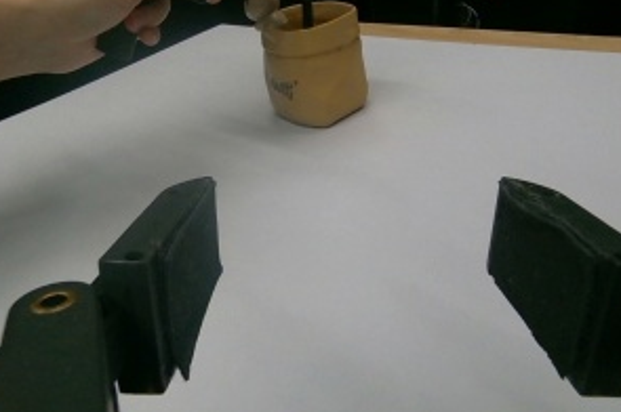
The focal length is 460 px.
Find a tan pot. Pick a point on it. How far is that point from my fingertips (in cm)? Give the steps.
Where the fingertips would meet: pixel (350, 226), depth ~ 11.2 cm
Tan pot: pixel (314, 68), depth ~ 32.4 cm
Ahead = object depth - fingertip depth = 32.4 - 11.2 = 21.2 cm
Right of the fingertips ~ -0.8 cm
Down from the fingertips ~ -9.7 cm
Distance = sqrt(ahead**2 + right**2 + down**2) = sqrt(21.2**2 + (-0.8)**2 + (-9.7)**2) = 23.3 cm
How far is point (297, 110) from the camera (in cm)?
34.8
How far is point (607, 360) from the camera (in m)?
0.072
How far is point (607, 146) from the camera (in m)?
0.267
